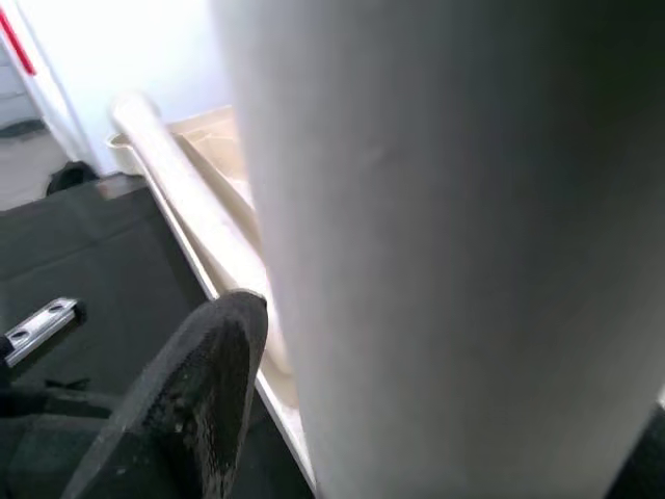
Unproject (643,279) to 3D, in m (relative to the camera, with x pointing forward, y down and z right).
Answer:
(0.055, 0.004, 0.041)

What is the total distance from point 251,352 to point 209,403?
1.8cm

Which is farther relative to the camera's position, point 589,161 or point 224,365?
point 224,365

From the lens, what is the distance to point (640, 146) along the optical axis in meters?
0.05

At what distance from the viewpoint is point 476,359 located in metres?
0.06

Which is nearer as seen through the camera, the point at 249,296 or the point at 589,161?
the point at 589,161

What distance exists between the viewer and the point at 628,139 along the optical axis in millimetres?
47

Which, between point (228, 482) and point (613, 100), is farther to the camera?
point (228, 482)

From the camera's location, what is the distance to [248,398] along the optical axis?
0.256 ft

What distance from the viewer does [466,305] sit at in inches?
2.30

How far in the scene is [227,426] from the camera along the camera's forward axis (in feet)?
0.23

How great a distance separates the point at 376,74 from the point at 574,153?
0.03 meters

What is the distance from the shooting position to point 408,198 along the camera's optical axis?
5.7 centimetres

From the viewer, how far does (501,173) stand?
0.05 meters

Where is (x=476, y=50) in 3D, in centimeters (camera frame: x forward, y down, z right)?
(4.8, -2.2, 1.6)

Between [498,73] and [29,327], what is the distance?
185mm

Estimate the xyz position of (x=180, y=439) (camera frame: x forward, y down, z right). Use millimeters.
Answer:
(59, 27, -21)

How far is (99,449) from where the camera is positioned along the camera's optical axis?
2.27 inches

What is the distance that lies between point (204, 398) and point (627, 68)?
68 mm

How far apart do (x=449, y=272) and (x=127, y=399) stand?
0.05 meters
